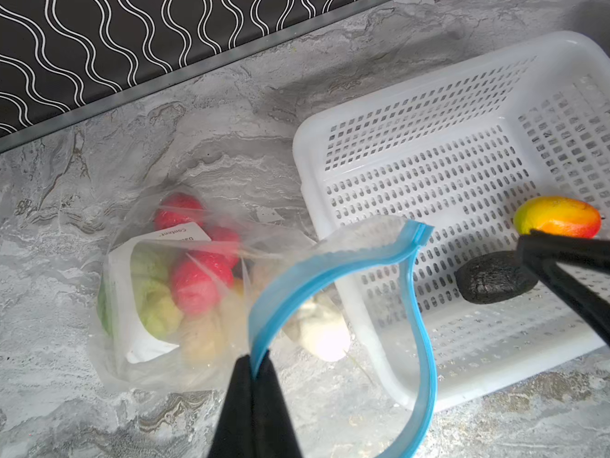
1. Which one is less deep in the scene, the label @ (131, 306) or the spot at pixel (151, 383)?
The label @ (131, 306).
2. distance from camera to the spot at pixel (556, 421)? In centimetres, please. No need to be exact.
~39 centimetres.
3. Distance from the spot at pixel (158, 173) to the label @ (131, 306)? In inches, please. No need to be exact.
~7 inches.
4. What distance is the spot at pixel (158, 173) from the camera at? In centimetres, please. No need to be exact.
~38 centimetres.
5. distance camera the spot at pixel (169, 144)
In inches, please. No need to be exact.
~15 inches.
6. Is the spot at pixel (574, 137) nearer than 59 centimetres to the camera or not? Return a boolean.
True
